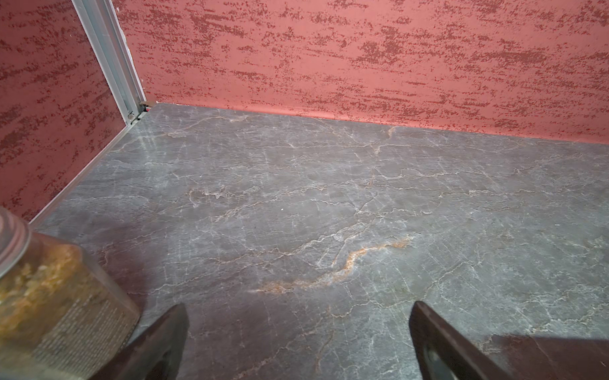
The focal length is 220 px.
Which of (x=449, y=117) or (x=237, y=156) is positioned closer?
(x=237, y=156)

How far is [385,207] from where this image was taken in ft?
0.93

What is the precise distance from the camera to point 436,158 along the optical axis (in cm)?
37.1

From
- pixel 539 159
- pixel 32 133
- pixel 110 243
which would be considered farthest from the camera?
pixel 539 159

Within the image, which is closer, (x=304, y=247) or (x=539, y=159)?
(x=304, y=247)

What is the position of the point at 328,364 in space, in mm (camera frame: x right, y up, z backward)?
(17, -119, -166)

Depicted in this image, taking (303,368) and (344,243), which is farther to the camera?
(344,243)

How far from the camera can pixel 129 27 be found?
1.128 ft

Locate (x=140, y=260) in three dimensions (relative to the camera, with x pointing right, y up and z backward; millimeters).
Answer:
(-149, -60, -200)

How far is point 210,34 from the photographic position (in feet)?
1.16

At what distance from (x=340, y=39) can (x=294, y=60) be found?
8.1cm

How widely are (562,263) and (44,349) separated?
0.43 meters

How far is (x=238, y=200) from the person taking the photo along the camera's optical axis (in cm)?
26.1

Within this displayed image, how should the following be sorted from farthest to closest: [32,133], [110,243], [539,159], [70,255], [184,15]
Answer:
[539,159] > [184,15] > [32,133] > [110,243] > [70,255]

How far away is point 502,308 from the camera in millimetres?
212

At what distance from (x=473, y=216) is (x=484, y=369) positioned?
0.28 meters

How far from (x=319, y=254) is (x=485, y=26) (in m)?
0.42

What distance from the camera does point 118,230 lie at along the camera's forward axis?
0.22m

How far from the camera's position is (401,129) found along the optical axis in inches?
16.82

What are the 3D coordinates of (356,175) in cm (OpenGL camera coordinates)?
(7.3, 1.9, -31.9)

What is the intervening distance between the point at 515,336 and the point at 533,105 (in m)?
0.46

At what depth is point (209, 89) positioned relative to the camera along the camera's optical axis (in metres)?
0.41

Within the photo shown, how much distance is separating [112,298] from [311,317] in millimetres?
139
